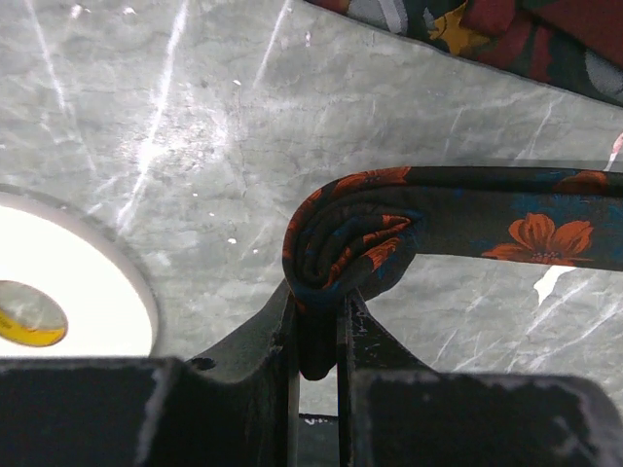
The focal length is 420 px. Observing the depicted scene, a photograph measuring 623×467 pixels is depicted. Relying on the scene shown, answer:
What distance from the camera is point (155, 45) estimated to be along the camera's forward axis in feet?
0.48

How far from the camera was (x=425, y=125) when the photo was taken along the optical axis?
0.513 ft

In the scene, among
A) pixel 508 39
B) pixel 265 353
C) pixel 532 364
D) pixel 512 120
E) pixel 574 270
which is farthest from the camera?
pixel 532 364

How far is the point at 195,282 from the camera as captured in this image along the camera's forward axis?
0.665 ft

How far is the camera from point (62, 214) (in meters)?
0.18

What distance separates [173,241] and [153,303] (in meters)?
0.04

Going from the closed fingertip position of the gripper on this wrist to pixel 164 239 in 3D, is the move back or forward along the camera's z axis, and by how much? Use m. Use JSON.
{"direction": "forward", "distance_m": 0.041}

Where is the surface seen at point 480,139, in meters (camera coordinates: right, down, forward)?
(0.065, -0.036, 0.158)

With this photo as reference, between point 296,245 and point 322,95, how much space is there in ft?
0.18

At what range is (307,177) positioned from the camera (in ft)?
0.56

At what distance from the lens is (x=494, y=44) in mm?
133

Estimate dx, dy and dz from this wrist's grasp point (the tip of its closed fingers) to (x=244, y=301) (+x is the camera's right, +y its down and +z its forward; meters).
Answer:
(-0.036, 0.014, 0.058)

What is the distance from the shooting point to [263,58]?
148 mm

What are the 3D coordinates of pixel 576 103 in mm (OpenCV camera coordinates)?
(99, -48, 149)

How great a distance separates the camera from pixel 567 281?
7.52 inches

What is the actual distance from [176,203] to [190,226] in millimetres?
12

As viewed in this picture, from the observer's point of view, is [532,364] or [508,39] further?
[532,364]

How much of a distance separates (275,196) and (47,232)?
97 millimetres

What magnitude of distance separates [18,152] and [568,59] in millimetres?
207

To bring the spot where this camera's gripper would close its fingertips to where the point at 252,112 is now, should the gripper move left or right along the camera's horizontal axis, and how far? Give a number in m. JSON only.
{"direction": "left", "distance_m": 0.026}

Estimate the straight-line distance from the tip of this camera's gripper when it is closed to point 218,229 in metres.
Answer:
0.06

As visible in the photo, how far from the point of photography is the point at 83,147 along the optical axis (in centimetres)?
16.9

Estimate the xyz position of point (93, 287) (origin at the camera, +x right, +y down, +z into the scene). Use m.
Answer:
(-0.098, 0.024, 0.196)

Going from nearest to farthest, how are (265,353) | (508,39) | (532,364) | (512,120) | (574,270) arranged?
(265,353)
(508,39)
(512,120)
(574,270)
(532,364)

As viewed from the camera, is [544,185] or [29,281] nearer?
[544,185]

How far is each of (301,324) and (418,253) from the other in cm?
9.2
